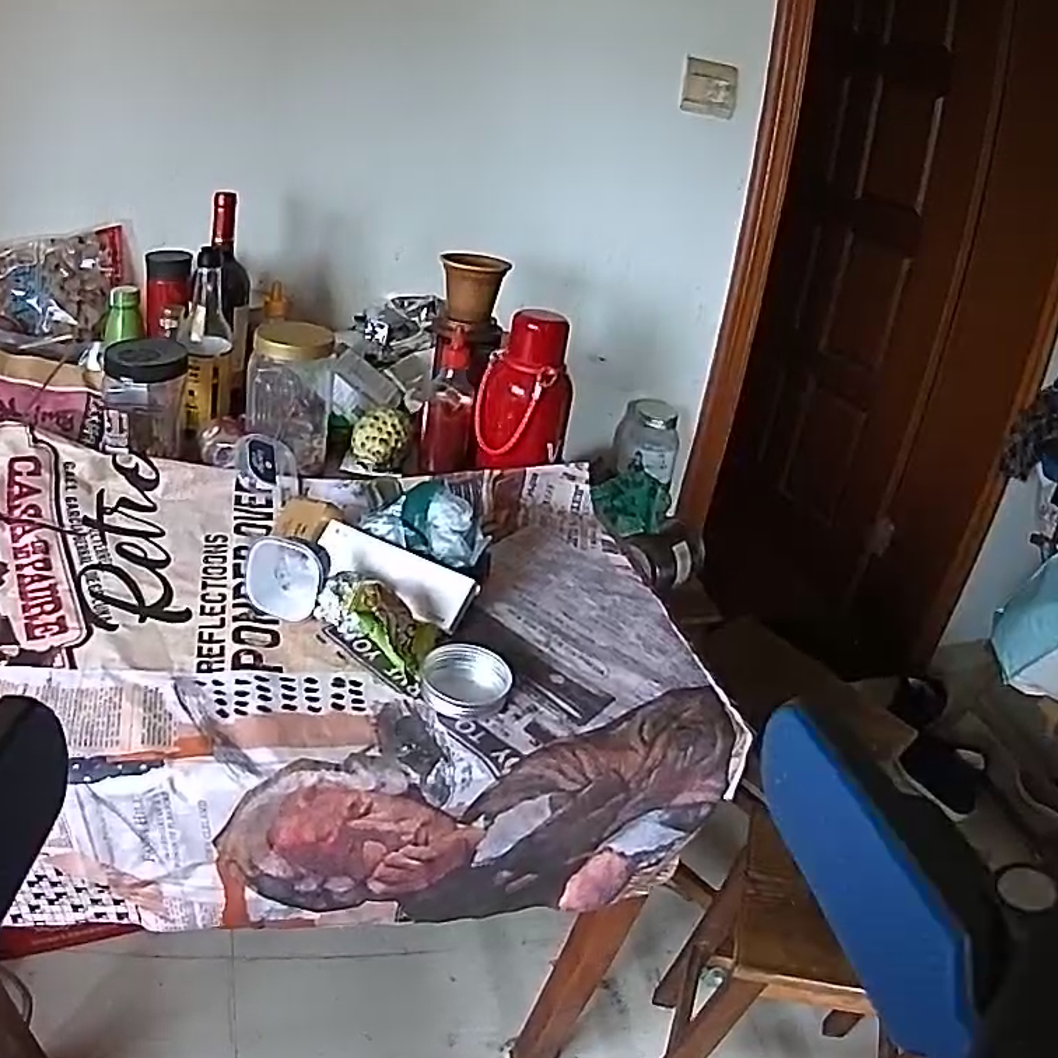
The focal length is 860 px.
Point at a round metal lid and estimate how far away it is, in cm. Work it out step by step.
Position in the image: (465, 679)
Opposite edges: (420, 666), (507, 695)
Size in pixels = sqrt((507 - 420)^2 + (695 - 666)^2) = 92 px
Real size ≈ 7.2 cm
Depth = focal length * real size / size in pixels = 860 * 7.2 / 92 = 67.3 cm
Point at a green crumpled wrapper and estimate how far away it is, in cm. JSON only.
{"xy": [382, 619], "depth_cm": 65.0}
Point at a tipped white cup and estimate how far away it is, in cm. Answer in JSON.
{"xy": [283, 573], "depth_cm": 70.6}
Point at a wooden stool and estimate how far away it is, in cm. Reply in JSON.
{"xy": [776, 948], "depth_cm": 73.3}
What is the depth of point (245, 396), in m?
1.019
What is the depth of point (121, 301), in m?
1.007
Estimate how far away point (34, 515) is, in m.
0.791
